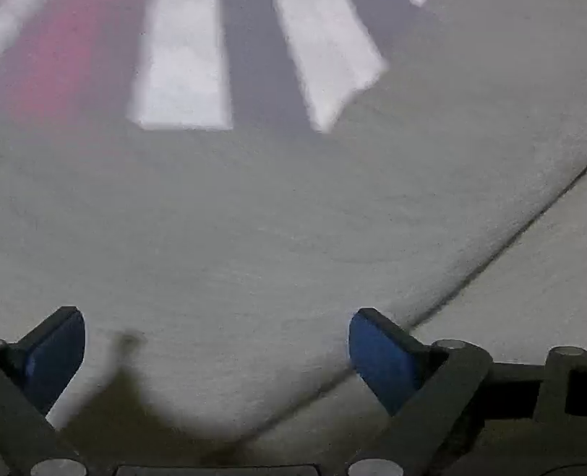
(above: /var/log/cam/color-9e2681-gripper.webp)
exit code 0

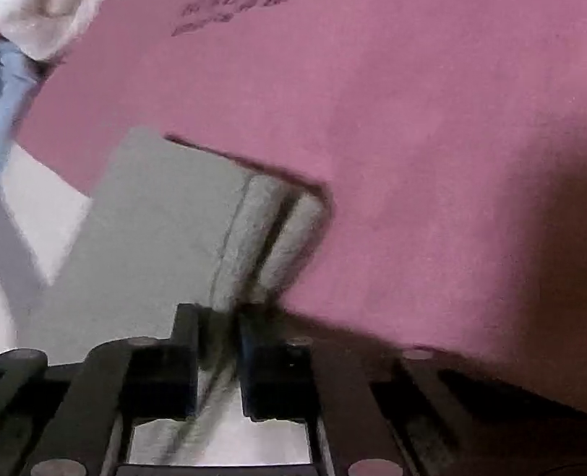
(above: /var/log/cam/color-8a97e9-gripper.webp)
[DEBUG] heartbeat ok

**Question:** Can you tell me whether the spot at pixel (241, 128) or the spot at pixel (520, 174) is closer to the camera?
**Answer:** The spot at pixel (520, 174)

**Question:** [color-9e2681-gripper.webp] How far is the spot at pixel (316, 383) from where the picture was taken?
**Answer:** 18.6 cm

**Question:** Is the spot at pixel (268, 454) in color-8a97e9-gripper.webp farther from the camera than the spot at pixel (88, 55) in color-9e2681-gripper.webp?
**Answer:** No

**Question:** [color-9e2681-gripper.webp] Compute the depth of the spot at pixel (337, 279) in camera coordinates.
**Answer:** 21.6 cm

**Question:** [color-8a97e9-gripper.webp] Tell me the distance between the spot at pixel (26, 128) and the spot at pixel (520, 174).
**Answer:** 72.8 cm

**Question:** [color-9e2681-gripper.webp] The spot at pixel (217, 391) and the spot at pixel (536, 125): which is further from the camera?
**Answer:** The spot at pixel (536, 125)

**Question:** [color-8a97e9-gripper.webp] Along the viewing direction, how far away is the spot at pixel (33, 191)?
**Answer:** 48.1 cm

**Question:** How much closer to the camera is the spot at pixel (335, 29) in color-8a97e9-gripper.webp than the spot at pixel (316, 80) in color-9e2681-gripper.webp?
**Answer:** 10.5 cm

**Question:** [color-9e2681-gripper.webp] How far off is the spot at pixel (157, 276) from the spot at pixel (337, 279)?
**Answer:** 7.5 cm

